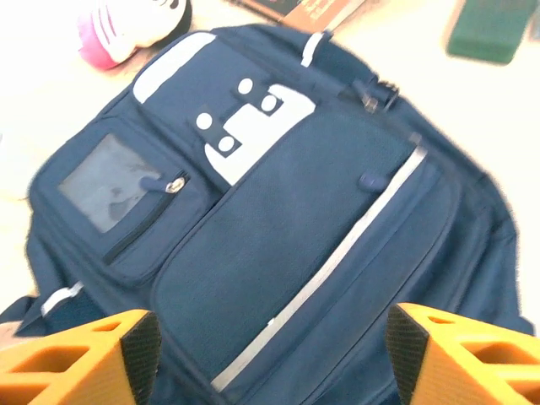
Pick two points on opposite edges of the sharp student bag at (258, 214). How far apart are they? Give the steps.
Physical size ≈ 43.5 cm
Edge pixels: (33, 214), (510, 214)
Size in pixels = 510 − 33 = 477 px
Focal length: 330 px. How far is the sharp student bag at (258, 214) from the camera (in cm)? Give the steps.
Distance = focal length × physical size / size in pixels = 330 × 43.5 / 477 = 30.1 cm
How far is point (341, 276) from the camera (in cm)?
24.2
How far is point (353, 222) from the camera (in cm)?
25.4
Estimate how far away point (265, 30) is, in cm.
36.7
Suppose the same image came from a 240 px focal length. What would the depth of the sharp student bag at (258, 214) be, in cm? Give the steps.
Distance = focal length × physical size / size in pixels = 240 × 43.5 / 477 = 21.9 cm
